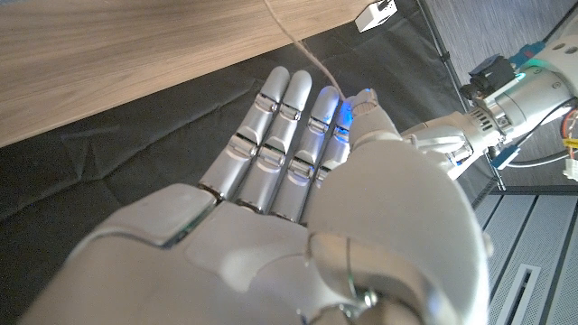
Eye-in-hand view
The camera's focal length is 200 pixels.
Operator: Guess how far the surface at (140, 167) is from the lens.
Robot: About 42.4 cm.
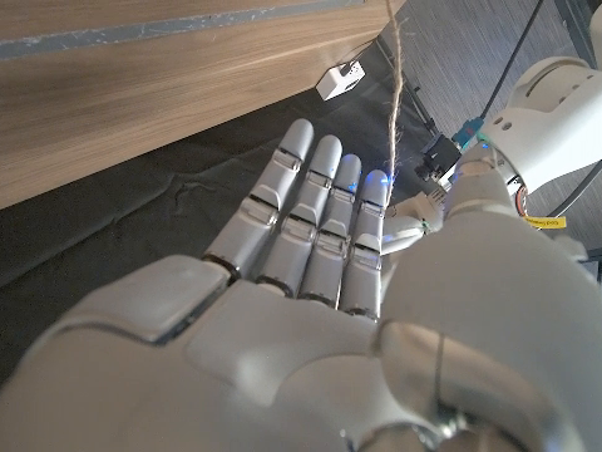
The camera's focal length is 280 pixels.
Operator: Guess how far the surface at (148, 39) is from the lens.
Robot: About 34.6 cm.
